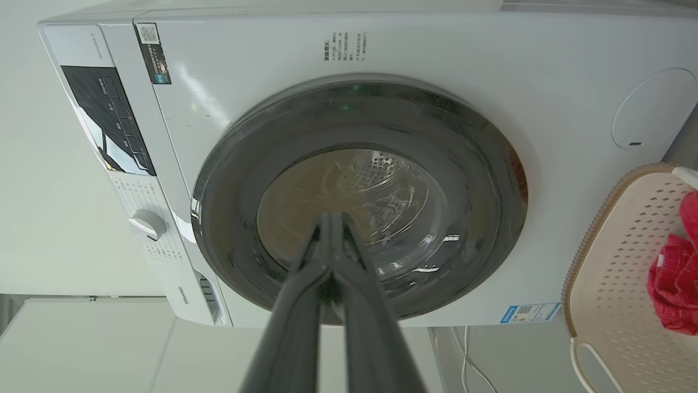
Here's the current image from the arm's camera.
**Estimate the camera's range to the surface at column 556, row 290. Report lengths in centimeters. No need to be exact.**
Close to 68 centimeters.

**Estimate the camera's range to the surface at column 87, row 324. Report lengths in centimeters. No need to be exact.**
137 centimeters, roughly.

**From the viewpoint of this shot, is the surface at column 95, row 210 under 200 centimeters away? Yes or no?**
Yes

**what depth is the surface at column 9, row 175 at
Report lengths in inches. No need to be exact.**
43 inches or so.

